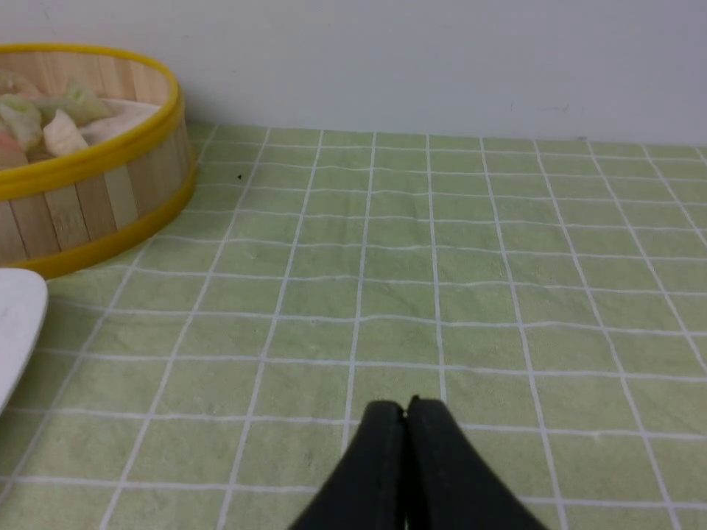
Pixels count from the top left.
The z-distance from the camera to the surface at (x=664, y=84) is 22 inches.
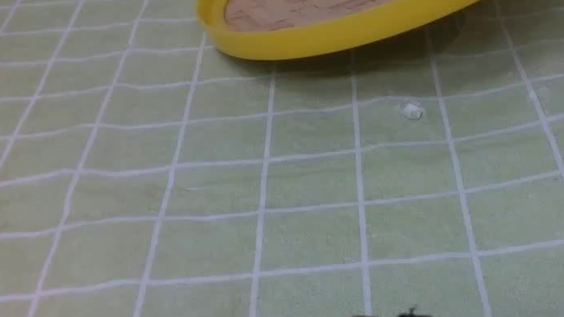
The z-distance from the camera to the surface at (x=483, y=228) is 12 inches.
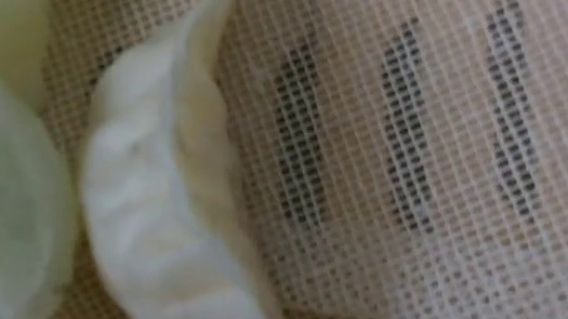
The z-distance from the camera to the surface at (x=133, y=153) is 4 inches.
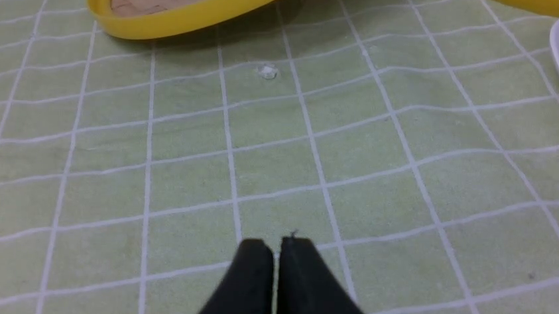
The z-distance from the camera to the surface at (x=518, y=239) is 11 inches.
